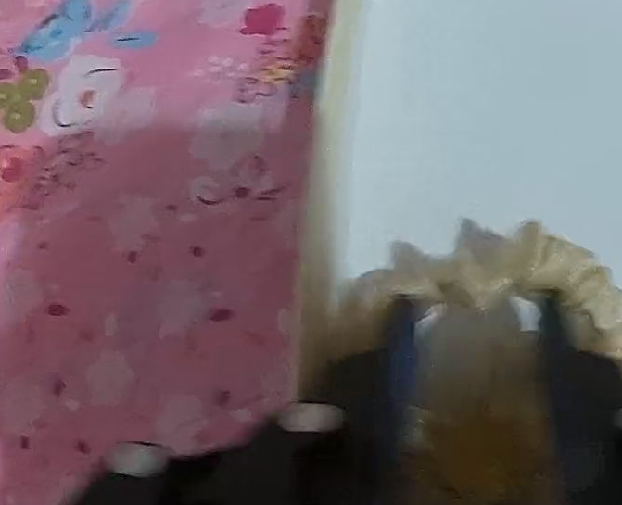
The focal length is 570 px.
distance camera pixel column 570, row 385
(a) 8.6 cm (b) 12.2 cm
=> a
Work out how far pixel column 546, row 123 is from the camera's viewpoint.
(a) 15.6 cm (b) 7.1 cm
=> a
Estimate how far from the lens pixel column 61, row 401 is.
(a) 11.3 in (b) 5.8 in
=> b
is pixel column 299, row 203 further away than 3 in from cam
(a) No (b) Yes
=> b
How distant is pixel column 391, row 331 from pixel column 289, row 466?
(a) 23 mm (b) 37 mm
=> b
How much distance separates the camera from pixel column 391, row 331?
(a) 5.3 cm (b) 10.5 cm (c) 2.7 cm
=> b
